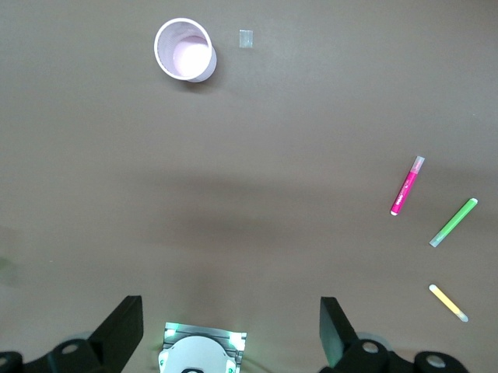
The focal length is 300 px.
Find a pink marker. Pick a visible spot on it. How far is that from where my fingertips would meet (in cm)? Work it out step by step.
Where the fingertips would meet: pixel (232, 303), depth ≈ 16.4 cm
Pink marker: pixel (412, 175), depth ≈ 61.4 cm
Forward = object depth - fingertip depth = 61.4 - 16.4 = 45.0 cm
Right of the fingertips ≈ 34.1 cm
Down from the fingertips ≈ -9.2 cm
Straight-line distance = √(forward² + right² + down²) = √(45.0² + 34.1² + (-9.2)²) = 57.2 cm
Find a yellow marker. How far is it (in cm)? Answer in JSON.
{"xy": [433, 287], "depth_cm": 68.7}
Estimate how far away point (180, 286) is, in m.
0.688
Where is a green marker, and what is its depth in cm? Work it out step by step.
Pixel: (471, 203)
Edge pixels: (431, 245), (475, 199)
Size in the image = √((475 - 431)² + (245 - 199)²) = 64 px
Actual size ≈ 13.1 cm
Depth = focal length · actual size / size in the image = 300 · 13.1 / 64 = 61.4 cm
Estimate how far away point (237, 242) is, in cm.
66.0
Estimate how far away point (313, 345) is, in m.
0.733
